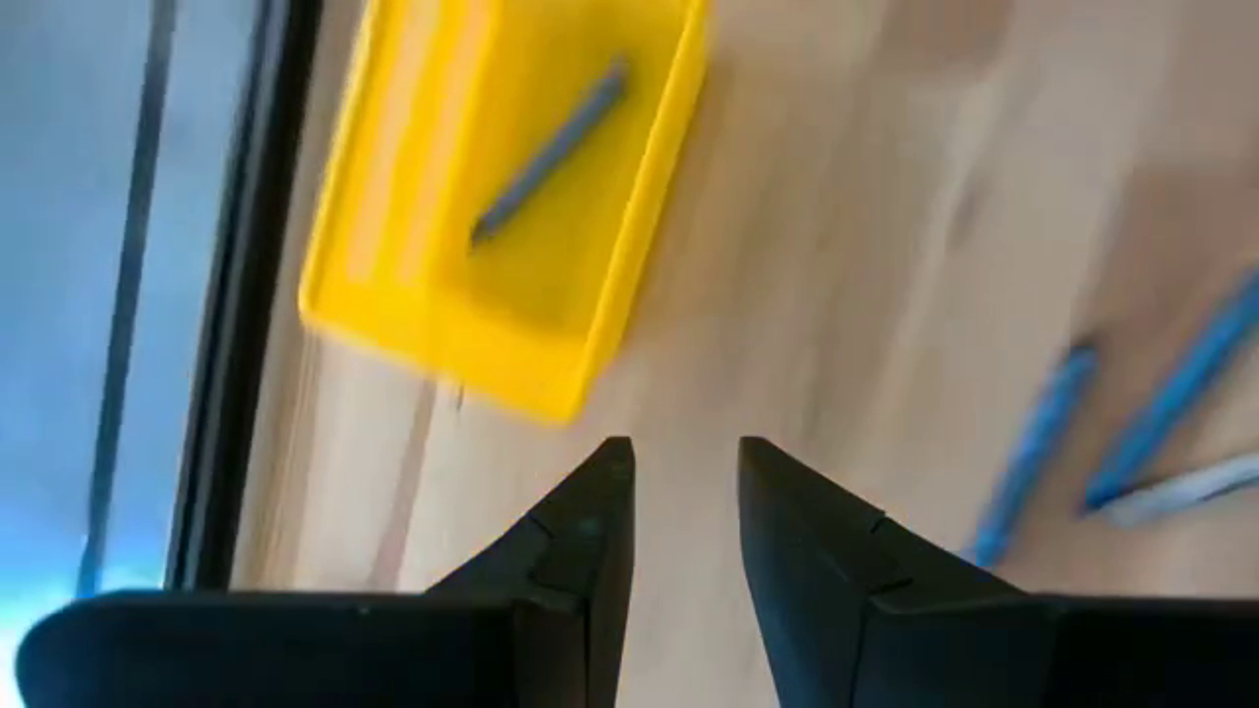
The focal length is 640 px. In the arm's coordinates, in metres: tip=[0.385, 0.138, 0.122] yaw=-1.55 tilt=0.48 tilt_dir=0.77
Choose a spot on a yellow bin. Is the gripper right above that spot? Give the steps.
Yellow bin: at (500, 313)
Where the gripper would land: (781, 409)
Error right in the image ≈ -0.110 m
Error up in the image ≈ 0.037 m
Image right, in the arm's axes = (cos(yaw), sin(yaw)) = (cos(-1.55), sin(-1.55)) = (0.021, -1.000)
Image up, in the arm's axes = (-sin(yaw), cos(yaw)) = (1.000, 0.021)
Move = error right × image right + error up × image up = -0.110 × (0.021, -1.000) + 0.037 × (1.000, 0.021) = (0.035, 0.111) m
Target = tip + move = (0.385, 0.138) + (0.035, 0.111) = (0.420, 0.249) m
Distance to move = √(0.035² + 0.111²) = 0.116 m
Lined up (within 0.02 m)? 0.116 ≥ 0.02, so no
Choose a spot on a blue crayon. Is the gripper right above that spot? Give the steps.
Blue crayon: at (1069, 384)
Where the gripper would land: (781, 409)
Error right in the image ≈ 0.090 m
Error up in the image ≈ 0.010 m
Image right, in the arm's axes = (cos(yaw), sin(yaw)) = (cos(-1.55), sin(-1.55)) = (0.021, -1.000)
Image up, in the arm's axes = (-sin(yaw), cos(yaw)) = (1.000, 0.021)
Move = error right × image right + error up × image up = 0.090 × (0.021, -1.000) + 0.010 × (1.000, 0.021) = (0.012, -0.090) m
Target = tip + move = (0.385, 0.138) + (0.012, -0.090) = (0.397, 0.048) m
Distance to move = √(0.012² + (-0.090)²) = 0.091 m
Lined up (within 0.02 m)? 0.091 ≥ 0.02, so no
